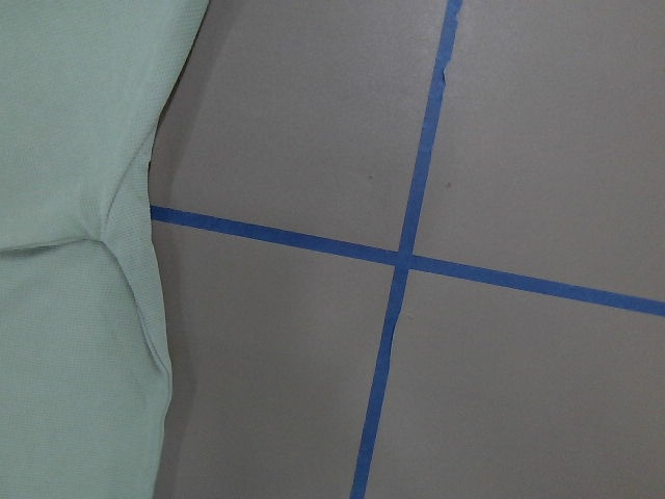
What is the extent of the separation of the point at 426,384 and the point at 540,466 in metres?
0.098

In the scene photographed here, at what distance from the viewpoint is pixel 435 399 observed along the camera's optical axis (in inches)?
13.04

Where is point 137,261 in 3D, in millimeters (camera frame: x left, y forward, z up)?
(129, 316, -9)

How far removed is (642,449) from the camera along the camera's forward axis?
334 mm

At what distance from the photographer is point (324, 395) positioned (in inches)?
12.99

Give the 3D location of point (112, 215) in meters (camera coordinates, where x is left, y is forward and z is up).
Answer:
(0.146, 0.318, 0.021)

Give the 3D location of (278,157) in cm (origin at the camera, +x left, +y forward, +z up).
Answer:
(3.8, 33.1, 6.2)

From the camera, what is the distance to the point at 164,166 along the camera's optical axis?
330 mm

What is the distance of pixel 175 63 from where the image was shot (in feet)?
1.079

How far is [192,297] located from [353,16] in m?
0.224

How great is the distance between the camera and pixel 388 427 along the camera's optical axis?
13.01 inches

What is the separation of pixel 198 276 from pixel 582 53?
0.308 m

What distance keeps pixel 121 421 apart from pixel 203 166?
18.1cm

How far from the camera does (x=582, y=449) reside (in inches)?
13.11

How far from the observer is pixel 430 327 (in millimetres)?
332

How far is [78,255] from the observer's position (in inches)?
12.80

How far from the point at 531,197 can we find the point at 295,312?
7.16 inches

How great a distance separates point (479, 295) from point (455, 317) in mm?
22
